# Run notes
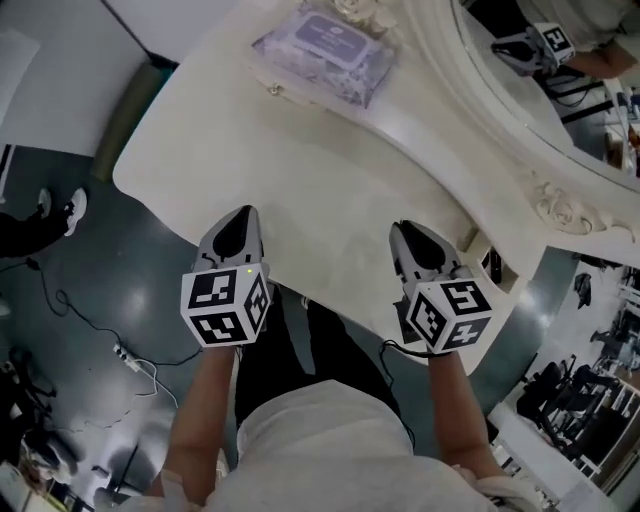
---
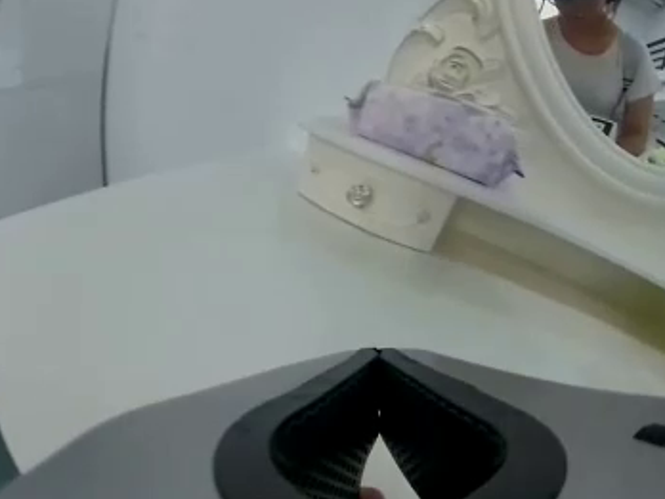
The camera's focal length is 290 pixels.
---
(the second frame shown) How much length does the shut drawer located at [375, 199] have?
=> Maybe 16.1 cm.
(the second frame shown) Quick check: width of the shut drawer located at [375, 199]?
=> Somewhere near 7.0 cm.
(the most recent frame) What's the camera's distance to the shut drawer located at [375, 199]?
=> Maybe 28.8 cm.
